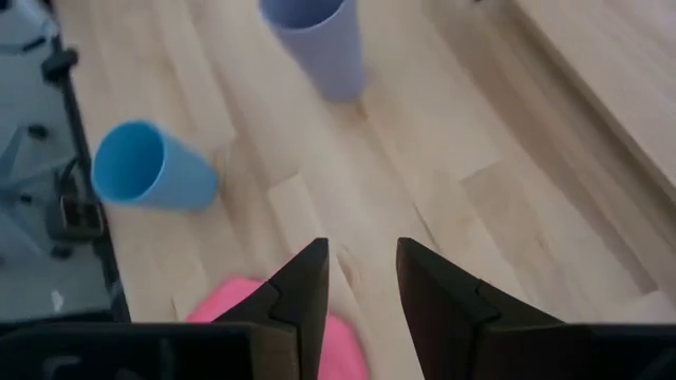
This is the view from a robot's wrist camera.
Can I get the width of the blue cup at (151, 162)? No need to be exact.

7 centimetres

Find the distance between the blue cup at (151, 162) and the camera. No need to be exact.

36 centimetres

